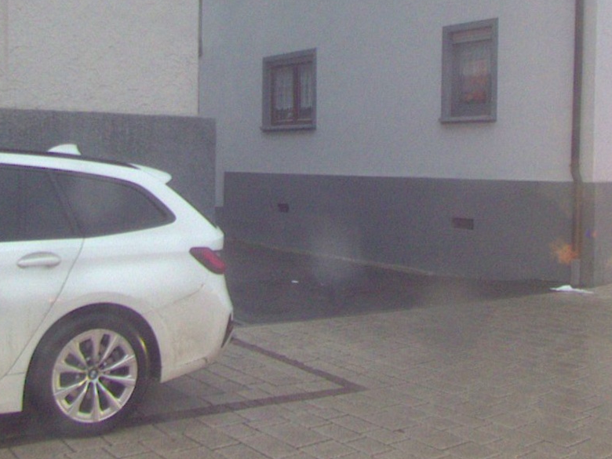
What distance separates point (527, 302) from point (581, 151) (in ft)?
8.49

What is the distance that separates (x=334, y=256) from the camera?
13.1 metres

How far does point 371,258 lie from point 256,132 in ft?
13.2

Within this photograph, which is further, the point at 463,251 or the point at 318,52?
the point at 318,52

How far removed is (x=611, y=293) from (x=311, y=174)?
6.13m

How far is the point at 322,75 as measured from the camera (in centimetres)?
1414

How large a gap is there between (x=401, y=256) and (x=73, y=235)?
9294 mm

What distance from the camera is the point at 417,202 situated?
1251 centimetres

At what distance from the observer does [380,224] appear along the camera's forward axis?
13129 mm

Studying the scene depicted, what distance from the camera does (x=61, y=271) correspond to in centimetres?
387

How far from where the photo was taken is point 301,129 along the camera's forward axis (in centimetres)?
1471

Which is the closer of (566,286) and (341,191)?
(566,286)

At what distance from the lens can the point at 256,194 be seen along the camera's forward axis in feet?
51.5

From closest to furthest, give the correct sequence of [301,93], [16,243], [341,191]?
[16,243] < [341,191] < [301,93]

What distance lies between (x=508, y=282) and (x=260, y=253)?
169 inches

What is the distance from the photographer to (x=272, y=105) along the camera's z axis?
15576 millimetres

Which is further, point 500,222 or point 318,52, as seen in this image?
point 318,52

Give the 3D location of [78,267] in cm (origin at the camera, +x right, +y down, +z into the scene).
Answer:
(-117, 19, 393)

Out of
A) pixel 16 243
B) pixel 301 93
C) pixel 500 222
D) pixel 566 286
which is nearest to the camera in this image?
pixel 16 243

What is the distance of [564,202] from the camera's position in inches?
418

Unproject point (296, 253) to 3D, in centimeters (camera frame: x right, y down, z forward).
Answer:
(-18, 39, 1317)

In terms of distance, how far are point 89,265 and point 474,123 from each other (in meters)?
8.71

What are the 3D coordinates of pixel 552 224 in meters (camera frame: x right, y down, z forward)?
(3.26, -0.08, 10.77)
